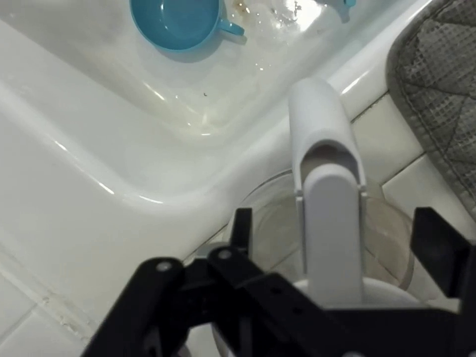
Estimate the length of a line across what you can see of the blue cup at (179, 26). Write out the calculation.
True size ≈ 11.2 cm
Endpoints: (136, 26), (239, 26)
Size in the image = 239 - 136 = 103 px
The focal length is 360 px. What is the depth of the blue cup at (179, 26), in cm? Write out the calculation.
Depth = focal length × true size / size in the image = 360 × 11.2 / 103 = 39.1 cm
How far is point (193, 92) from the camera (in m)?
0.459
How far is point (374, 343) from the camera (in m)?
0.083
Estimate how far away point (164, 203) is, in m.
0.309
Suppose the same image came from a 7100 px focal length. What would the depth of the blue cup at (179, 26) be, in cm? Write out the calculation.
Depth = focal length × true size / size in the image = 7100 × 11.2 / 103 = 772.0 cm
